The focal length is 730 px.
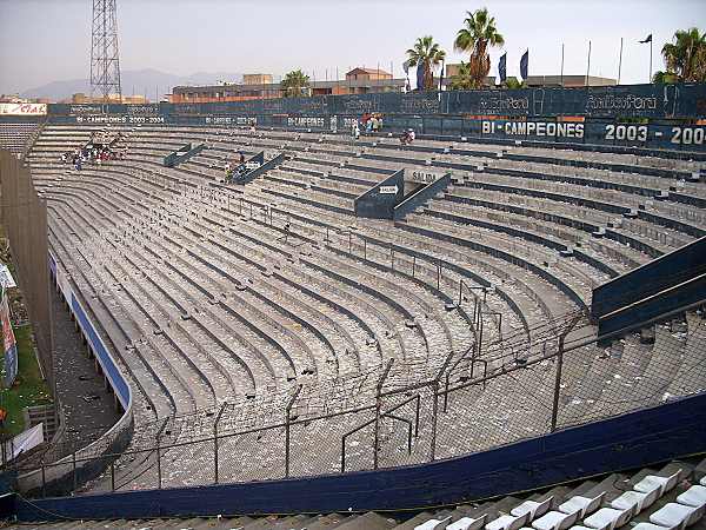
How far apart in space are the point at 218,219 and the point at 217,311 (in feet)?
28.3

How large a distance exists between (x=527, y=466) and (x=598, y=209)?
999 centimetres

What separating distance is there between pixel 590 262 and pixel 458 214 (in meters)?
5.42

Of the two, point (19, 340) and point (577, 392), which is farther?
point (19, 340)

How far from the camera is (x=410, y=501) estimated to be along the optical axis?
23.6ft

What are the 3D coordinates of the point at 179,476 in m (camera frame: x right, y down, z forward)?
(-2.51, 3.05, 10.59)

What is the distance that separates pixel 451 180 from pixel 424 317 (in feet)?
25.2

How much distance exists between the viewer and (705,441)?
19.2 feet

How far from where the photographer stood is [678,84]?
17.1 meters

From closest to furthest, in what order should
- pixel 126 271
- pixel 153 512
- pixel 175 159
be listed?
pixel 153 512
pixel 126 271
pixel 175 159

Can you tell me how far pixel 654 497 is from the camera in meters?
5.44

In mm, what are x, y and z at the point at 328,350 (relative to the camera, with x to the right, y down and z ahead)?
(-457, 1616, 13898)

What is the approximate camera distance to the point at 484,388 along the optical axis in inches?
338

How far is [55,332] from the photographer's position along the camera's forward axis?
70.8 feet

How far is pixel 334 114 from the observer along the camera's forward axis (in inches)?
1259

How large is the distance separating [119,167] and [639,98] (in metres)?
31.6

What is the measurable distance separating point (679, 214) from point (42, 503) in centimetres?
1173

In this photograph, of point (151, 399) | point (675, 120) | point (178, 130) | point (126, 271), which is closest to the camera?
point (151, 399)

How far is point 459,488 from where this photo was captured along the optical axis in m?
6.92

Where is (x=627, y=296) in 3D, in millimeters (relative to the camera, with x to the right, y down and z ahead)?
(3593, 408, 9594)

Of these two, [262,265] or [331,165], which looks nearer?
[262,265]

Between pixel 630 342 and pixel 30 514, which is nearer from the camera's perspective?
pixel 630 342

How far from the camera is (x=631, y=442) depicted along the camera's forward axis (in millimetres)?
6184
